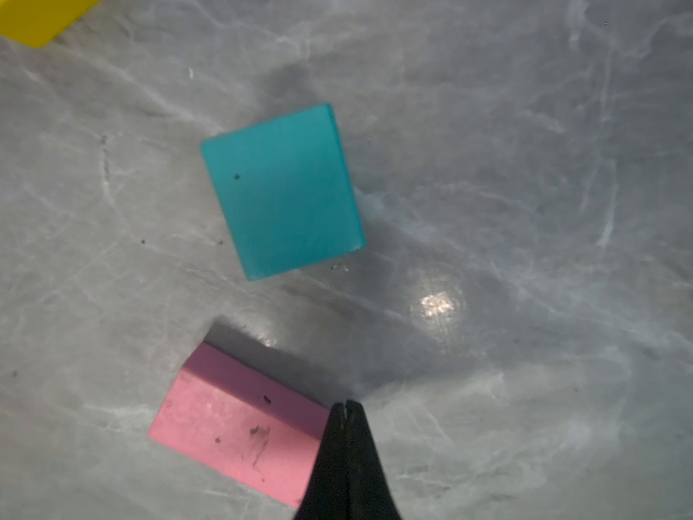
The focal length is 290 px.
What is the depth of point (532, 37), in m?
0.085
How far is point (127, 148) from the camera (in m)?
0.090
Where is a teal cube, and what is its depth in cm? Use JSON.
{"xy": [276, 164], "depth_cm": 6.2}
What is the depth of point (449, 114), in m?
0.089
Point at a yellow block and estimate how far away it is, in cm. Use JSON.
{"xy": [29, 19], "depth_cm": 7.4}
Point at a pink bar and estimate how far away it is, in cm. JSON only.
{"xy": [230, 417], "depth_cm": 9.4}
